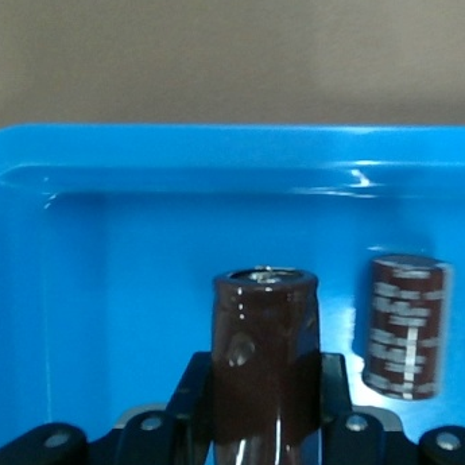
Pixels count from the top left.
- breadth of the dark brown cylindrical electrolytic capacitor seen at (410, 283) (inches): 1.0
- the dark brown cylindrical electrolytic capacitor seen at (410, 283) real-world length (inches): 1.9
